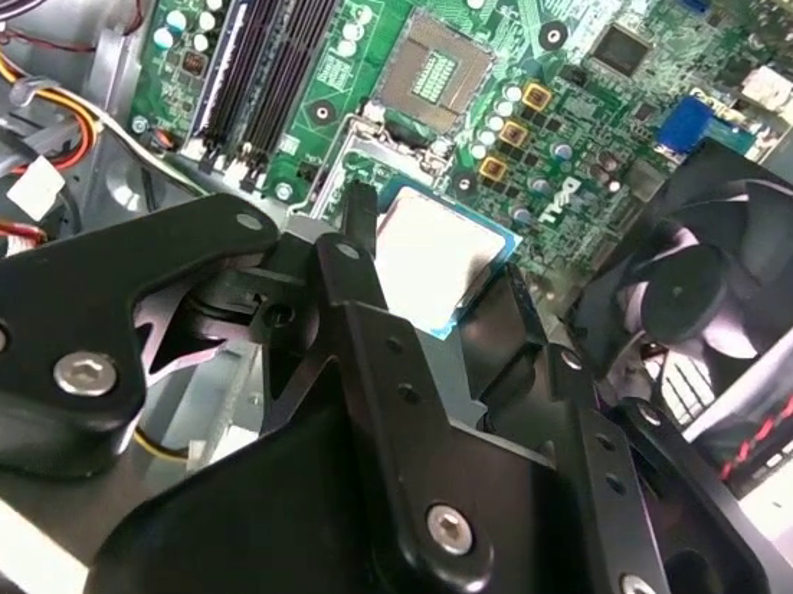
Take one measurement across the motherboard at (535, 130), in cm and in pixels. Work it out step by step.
Actual size ≈ 26.9 cm
Opposite edges: (160, 130), (785, 130)
Size in the image = 785 - 160 = 625 px
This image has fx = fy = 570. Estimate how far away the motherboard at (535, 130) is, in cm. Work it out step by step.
Distance = focal length * actual size / size in the image = 570 * 26.9 / 625 = 24.5 cm
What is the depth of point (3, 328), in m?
0.064
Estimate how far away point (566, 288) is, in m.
0.296
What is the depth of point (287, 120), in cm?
26.0
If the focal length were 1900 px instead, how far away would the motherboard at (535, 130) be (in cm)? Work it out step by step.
Distance = focal length * actual size / size in the image = 1900 * 26.9 / 625 = 81.8 cm
